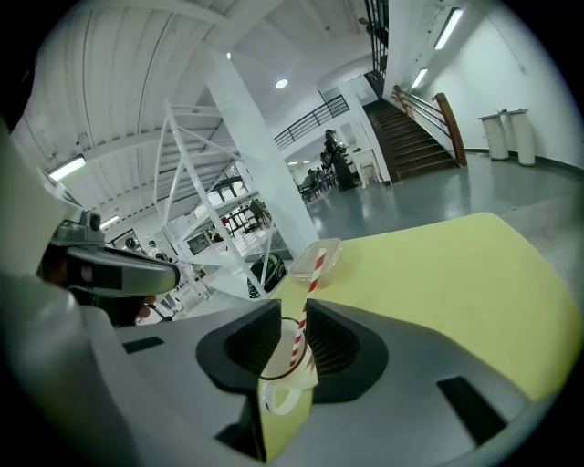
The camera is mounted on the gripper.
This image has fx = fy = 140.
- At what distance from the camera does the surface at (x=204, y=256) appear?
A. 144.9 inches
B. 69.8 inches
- B.
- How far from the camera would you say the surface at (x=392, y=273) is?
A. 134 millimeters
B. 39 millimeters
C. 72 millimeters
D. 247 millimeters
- D.
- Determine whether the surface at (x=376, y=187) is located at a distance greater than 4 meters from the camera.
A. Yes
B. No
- B.
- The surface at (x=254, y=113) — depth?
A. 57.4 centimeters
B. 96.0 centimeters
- B.
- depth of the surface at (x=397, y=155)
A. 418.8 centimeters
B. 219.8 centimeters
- B.
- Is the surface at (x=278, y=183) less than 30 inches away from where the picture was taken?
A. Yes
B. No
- B.
